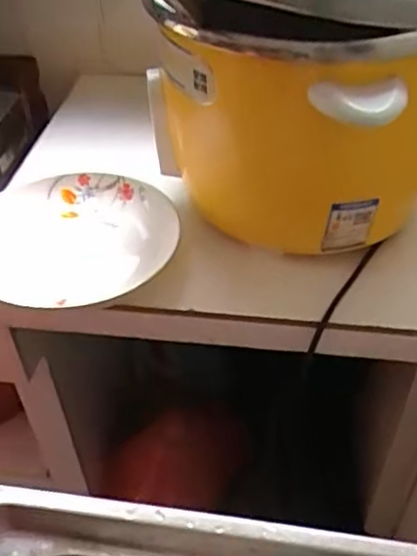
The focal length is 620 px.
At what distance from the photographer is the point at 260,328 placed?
565 millimetres

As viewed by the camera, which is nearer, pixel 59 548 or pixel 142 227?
pixel 59 548

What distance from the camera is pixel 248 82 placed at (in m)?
0.495

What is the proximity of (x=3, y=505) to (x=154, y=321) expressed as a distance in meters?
0.196

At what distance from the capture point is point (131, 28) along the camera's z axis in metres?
0.907

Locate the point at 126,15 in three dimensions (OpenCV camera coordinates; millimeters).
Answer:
(-116, -372, 879)

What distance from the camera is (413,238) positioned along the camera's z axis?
62.4cm

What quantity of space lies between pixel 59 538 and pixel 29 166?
471 millimetres

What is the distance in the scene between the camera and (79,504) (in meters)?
0.478

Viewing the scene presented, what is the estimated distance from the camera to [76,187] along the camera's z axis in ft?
2.198

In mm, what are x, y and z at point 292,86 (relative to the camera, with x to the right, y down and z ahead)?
(67, -153, 491)

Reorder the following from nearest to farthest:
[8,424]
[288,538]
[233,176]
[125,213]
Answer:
[288,538] < [233,176] < [125,213] < [8,424]

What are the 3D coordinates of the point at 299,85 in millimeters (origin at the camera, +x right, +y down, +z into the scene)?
(73, -154, 489)

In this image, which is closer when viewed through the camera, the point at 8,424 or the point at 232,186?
the point at 232,186

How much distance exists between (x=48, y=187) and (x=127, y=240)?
105mm

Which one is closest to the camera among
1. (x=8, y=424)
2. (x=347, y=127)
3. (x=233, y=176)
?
(x=347, y=127)

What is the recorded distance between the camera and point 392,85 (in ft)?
1.437

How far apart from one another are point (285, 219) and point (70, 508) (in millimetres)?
335

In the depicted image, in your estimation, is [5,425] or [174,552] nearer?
[174,552]

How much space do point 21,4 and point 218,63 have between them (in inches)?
17.32

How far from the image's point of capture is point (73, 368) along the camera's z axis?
68.8 cm

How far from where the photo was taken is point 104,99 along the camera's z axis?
3.087 ft

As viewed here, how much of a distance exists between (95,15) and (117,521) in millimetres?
667
